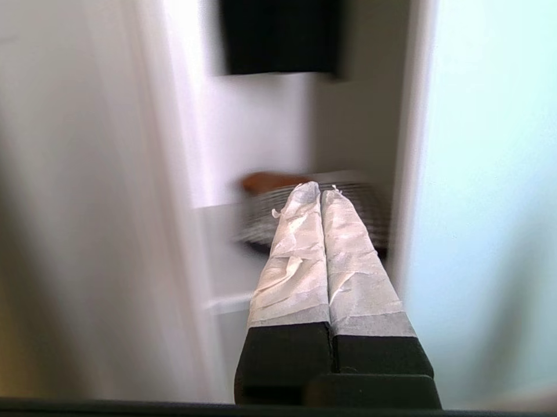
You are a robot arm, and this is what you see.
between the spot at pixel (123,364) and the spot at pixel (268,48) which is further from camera the spot at pixel (268,48)
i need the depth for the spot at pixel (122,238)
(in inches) 22.0 inches
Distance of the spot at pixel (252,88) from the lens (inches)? 42.0 inches
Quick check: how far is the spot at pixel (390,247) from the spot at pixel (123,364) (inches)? 21.1 inches
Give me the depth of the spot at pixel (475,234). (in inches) 30.1 inches
